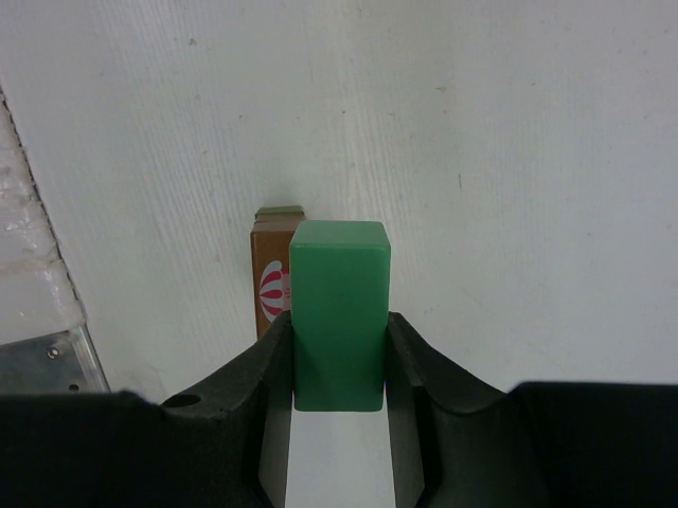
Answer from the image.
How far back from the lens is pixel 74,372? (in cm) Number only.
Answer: 27.2
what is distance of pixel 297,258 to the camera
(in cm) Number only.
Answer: 11.9
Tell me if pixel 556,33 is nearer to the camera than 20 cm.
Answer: nope
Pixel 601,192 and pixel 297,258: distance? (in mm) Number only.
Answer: 280
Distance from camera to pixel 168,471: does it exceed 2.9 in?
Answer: nope
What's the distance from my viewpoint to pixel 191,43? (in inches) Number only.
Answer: 9.8
